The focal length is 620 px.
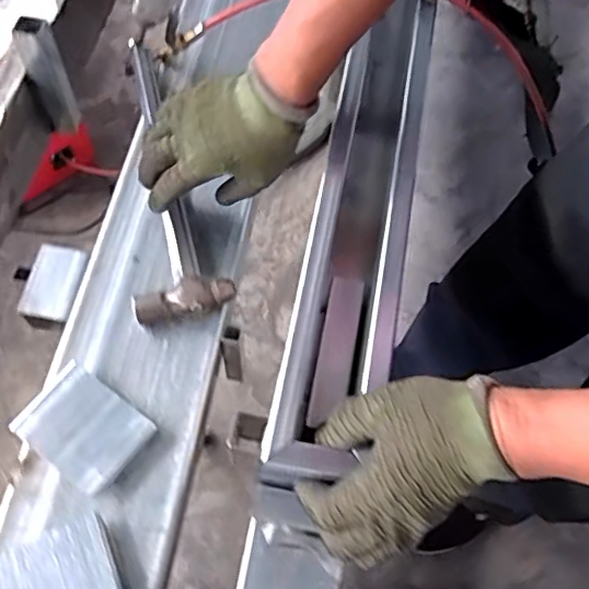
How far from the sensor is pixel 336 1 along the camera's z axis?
46.2cm

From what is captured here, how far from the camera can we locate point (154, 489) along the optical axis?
21.02 inches

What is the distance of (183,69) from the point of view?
749 mm

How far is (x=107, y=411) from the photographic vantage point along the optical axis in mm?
542

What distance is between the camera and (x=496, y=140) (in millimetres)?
1615

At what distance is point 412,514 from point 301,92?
1.096 ft

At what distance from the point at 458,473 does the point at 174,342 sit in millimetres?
302

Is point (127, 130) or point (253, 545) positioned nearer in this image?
point (253, 545)

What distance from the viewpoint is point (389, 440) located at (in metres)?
0.395

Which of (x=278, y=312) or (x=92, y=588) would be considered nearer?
(x=92, y=588)

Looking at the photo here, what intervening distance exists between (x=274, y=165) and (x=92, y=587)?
1.253 ft

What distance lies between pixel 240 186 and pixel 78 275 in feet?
0.621

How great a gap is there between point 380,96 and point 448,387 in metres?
0.430

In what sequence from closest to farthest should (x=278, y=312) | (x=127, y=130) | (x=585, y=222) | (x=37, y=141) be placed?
(x=585, y=222), (x=37, y=141), (x=278, y=312), (x=127, y=130)

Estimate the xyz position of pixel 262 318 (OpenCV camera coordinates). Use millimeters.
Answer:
(-72, 53, 1380)

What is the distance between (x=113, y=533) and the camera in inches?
20.23

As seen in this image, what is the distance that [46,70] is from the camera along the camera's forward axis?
0.697 m

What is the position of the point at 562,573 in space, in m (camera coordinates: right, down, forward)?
(0.516, 0.537, 1.188)

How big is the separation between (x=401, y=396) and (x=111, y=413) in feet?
0.883

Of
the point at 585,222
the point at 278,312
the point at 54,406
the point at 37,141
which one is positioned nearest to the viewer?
the point at 54,406

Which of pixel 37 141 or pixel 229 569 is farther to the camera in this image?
pixel 229 569

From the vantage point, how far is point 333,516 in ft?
1.333

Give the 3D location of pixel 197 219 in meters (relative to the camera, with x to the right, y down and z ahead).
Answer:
(-0.104, -0.081, 0.662)
